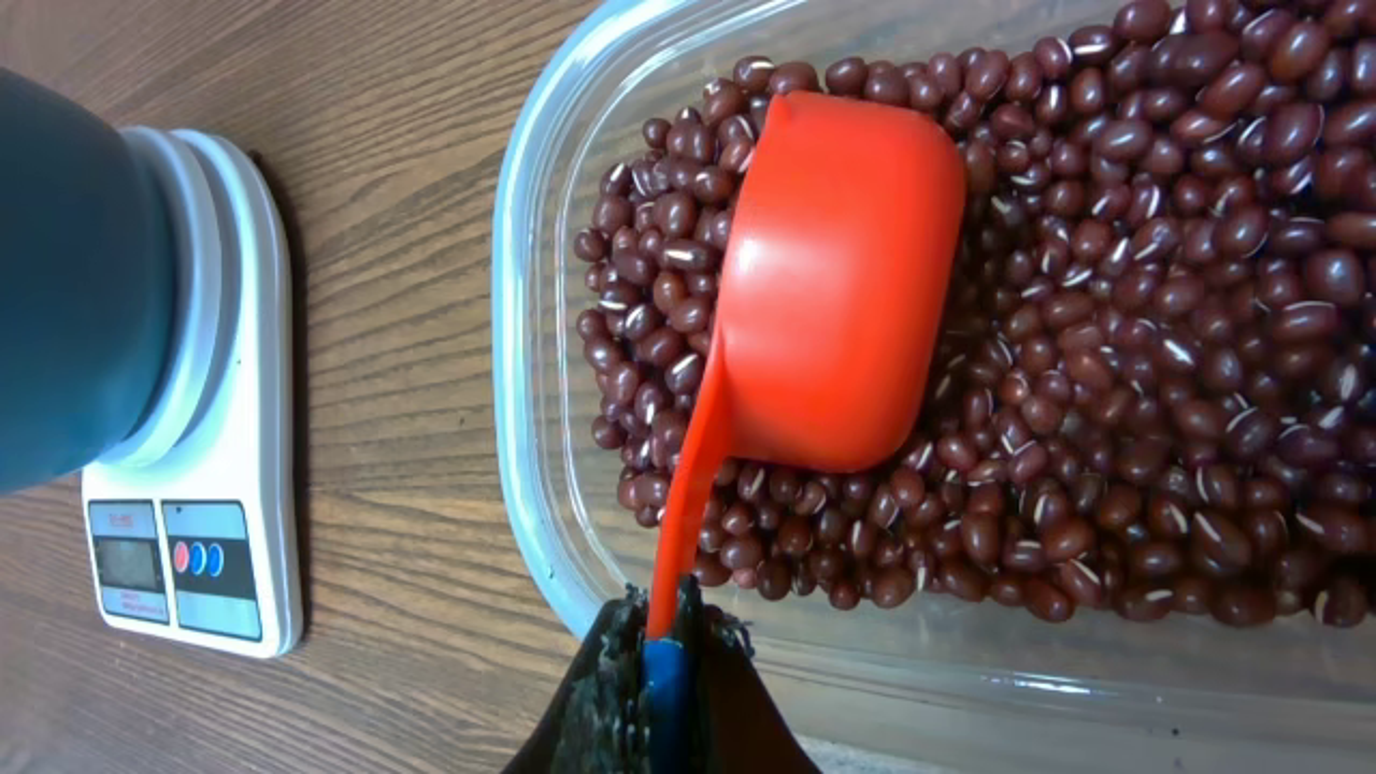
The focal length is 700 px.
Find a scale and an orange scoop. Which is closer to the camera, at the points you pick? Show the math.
Scale: pixel (188, 506), depth ≈ 28.5 cm
Orange scoop: pixel (852, 192), depth ≈ 10.1 cm
Comparison: 10.1 < 28.5
Answer: orange scoop
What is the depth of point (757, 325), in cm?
10.2
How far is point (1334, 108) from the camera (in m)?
0.097
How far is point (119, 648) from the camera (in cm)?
36.0
